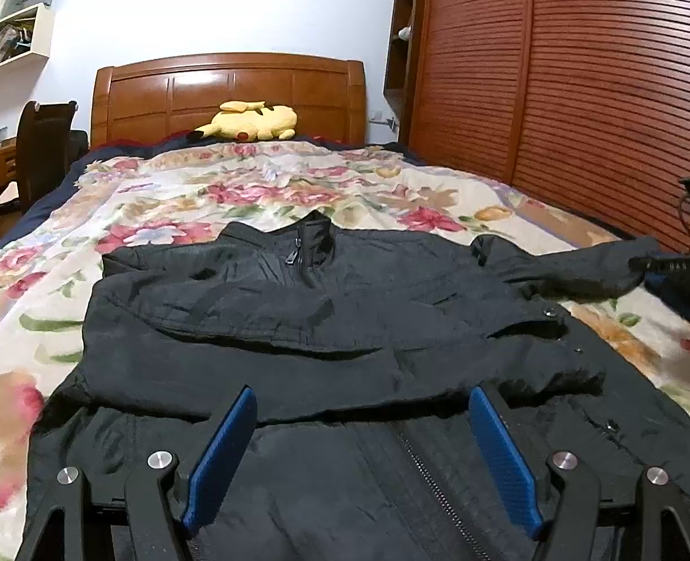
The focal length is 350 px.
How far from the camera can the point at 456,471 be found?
6.83 inches

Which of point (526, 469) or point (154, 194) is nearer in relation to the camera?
point (526, 469)

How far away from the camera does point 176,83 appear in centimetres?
129.0

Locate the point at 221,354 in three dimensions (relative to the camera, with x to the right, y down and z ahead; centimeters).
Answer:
(-9.6, 5.6, 25.7)

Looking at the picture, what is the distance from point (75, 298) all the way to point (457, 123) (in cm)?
129.3

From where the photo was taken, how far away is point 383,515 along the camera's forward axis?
0.147 meters

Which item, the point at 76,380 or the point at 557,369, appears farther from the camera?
the point at 557,369

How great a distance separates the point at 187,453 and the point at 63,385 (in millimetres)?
197

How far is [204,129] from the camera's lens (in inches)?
48.68

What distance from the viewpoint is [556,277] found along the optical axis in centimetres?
39.2

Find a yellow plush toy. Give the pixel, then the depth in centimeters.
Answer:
(252, 122), 131.8 centimeters

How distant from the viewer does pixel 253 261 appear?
0.411 meters

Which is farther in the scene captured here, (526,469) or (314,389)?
(314,389)

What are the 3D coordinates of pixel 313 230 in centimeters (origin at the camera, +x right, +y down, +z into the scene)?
(-4.1, -6.5, 45.7)

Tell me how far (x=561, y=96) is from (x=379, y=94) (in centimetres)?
114.8

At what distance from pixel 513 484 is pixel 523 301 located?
331mm

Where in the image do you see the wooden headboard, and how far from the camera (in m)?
(229,85), 1.380 m

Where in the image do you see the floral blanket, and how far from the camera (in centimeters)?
(155, 204), 66.5 centimeters

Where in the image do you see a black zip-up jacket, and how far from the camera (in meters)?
[314,329], 0.285 meters

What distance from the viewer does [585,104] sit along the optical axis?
68.6 cm

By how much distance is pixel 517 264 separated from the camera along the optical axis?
0.416 m
